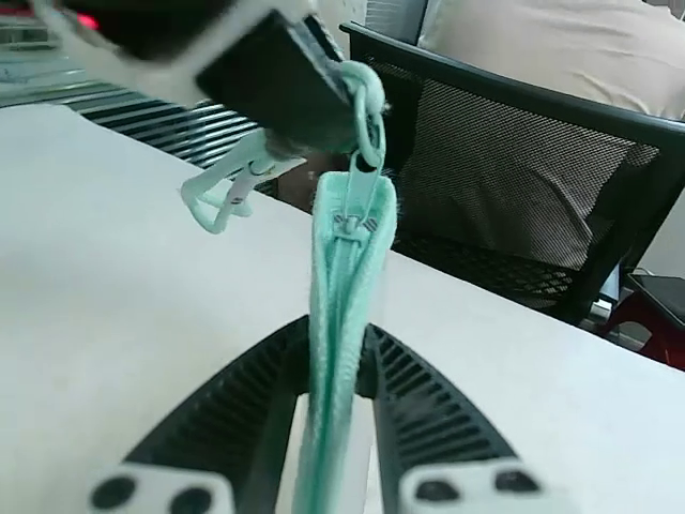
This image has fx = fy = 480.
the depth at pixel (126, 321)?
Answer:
Around 37.2 cm
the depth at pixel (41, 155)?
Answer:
Around 53.1 cm
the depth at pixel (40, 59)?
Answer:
Around 71.7 cm
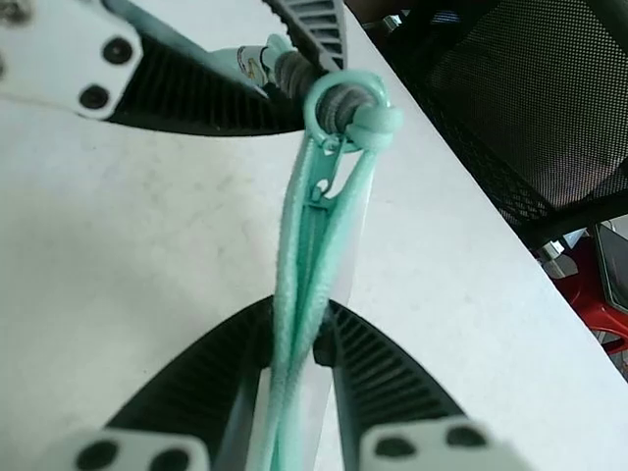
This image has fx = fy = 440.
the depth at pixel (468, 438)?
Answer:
Around 8.0 cm
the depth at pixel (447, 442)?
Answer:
Around 7.8 cm
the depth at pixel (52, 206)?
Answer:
Around 27.1 cm
